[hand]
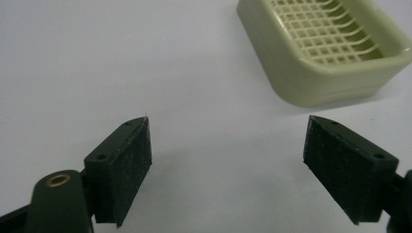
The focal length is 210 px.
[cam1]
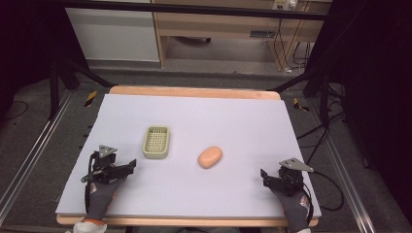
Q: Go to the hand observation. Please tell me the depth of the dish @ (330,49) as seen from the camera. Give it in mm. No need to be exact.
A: 150 millimetres
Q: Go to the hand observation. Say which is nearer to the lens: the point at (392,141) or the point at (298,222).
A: the point at (298,222)
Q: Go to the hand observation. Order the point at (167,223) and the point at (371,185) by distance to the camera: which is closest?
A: the point at (371,185)
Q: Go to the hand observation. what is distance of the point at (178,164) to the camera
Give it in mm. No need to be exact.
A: 118 millimetres
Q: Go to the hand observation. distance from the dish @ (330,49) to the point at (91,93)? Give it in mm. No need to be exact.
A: 169 millimetres
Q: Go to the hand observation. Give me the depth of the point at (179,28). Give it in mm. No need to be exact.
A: 176 millimetres
